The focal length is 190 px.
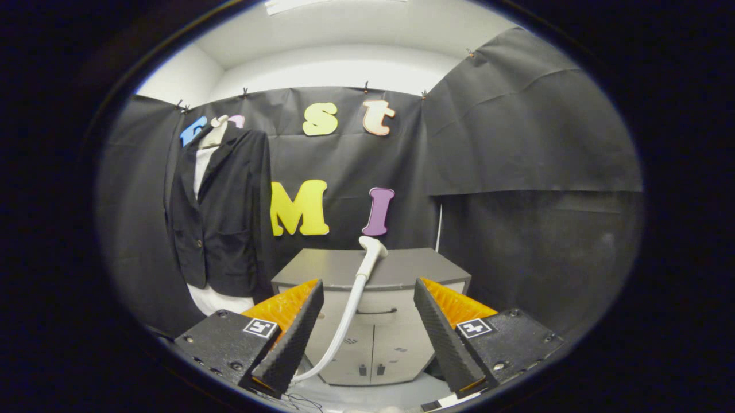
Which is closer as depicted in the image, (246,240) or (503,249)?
(246,240)

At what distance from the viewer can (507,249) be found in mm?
503

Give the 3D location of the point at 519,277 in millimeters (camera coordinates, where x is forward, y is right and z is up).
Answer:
(423, 492, -262)

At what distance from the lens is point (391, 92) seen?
0.920 m

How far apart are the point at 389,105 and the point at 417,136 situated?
0.280 metres

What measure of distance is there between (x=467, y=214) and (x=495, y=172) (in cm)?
28.7

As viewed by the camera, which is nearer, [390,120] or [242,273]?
[242,273]

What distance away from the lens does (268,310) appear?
85 millimetres

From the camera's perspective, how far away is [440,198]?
944 mm

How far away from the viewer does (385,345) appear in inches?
16.87

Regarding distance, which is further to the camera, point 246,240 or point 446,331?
point 246,240

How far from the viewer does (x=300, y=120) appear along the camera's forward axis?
86.0cm

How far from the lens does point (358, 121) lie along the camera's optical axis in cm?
90.7

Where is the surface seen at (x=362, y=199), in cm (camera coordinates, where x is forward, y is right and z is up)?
(93.8, -5.2, 5.4)

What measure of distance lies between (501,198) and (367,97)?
0.949 metres

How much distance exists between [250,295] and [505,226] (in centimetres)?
89.0

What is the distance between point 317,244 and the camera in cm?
91.3

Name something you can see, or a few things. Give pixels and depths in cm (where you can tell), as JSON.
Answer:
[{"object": "garment steamer", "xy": [372, 248]}, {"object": "black jacket", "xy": [220, 212], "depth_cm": 40.5}, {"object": "white shirt", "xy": [202, 164]}, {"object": "grey cabinet", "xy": [402, 269], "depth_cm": 54.1}]
